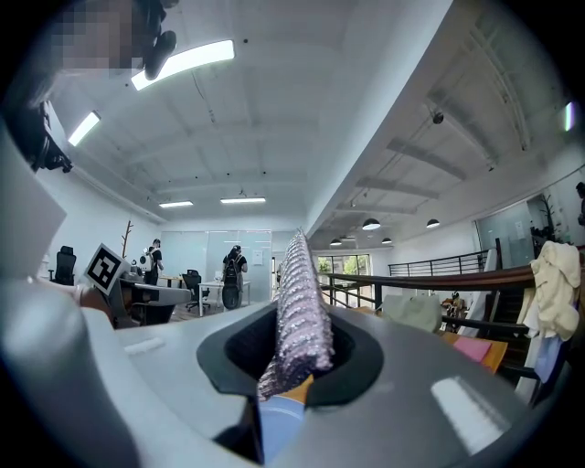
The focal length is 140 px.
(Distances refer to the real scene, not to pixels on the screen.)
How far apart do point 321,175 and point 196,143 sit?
9.717ft

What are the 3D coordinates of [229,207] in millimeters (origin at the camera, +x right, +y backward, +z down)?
(-2251, -4600, -957)

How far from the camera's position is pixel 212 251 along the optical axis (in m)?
4.067

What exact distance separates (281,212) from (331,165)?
282.0 centimetres

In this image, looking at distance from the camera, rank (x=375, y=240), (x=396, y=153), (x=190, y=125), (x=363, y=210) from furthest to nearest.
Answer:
(x=375, y=240)
(x=363, y=210)
(x=396, y=153)
(x=190, y=125)

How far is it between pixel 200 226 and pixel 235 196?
1651mm

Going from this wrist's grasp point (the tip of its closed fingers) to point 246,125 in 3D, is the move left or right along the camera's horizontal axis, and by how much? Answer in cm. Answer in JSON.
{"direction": "left", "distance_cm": 94.5}

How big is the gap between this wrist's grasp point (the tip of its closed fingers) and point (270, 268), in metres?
4.202

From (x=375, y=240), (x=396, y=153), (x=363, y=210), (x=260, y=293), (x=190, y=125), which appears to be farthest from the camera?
(x=375, y=240)

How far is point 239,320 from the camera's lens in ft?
0.225

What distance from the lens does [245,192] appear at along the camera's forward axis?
167.08 inches

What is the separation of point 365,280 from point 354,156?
131.5 cm

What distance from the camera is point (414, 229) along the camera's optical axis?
4.686 metres

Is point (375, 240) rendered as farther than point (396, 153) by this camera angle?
Yes

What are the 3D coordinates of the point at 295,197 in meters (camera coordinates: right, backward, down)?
(0.086, -4.687, -1.252)

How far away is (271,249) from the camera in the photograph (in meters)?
4.343

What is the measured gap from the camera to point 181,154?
266.7 centimetres

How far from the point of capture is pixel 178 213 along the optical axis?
439.8 centimetres

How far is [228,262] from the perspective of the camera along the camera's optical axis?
2.519 m

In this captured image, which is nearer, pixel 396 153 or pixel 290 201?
pixel 396 153

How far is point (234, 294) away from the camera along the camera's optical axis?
2.297m

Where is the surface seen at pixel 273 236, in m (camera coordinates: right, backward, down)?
(-0.646, -4.533, 0.079)

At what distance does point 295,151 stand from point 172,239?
5.025m

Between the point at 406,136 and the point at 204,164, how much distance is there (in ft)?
16.183

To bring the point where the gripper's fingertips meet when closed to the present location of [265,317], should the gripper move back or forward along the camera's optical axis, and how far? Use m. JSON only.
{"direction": "back", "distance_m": 0.027}

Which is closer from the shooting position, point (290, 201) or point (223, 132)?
point (223, 132)

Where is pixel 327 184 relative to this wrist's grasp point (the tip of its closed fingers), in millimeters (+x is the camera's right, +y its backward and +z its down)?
(599, -2146, -908)
